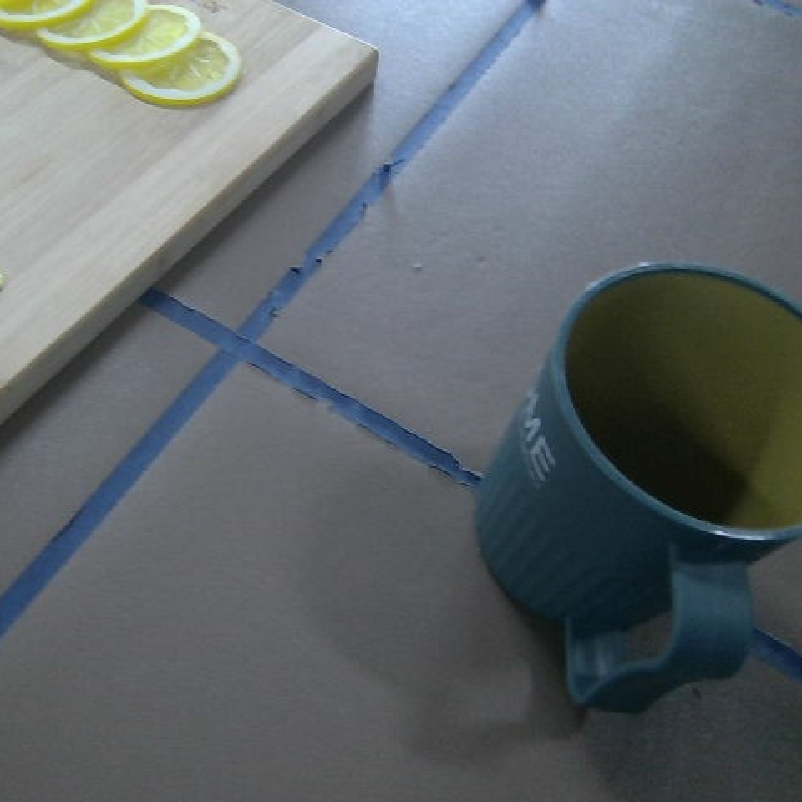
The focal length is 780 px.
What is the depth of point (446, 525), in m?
0.277
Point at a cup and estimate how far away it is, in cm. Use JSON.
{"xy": [662, 522], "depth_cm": 18.2}
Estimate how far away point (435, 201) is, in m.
0.363
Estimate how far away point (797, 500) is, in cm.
21.1
